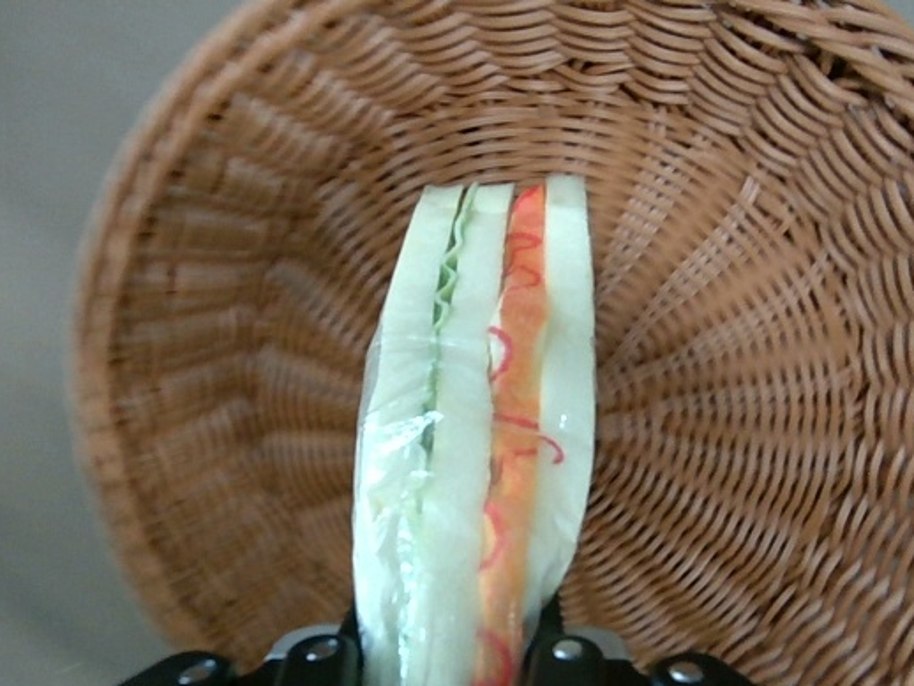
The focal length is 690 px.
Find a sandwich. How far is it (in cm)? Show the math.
Position in the image: (477, 473)
Edge pixels: (355, 476), (588, 488)
Size in the image = √((588 − 355)² + (488 − 476)²) = 233 px
Real size ≈ 4.7 cm
Distance = focal length × real size ÷ size in the image = 690 × 4.7 ÷ 233 = 13.9 cm
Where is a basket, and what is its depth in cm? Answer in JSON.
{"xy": [794, 350], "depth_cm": 22.8}
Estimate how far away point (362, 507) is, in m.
0.133
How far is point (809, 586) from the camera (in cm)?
24.2
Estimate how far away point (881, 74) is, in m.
0.168
